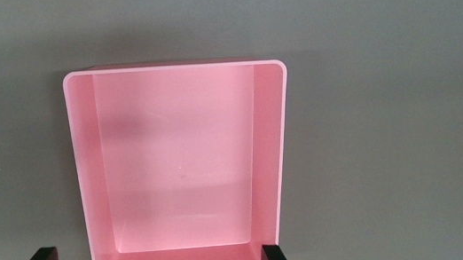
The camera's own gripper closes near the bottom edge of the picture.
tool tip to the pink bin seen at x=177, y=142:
13.1 inches.
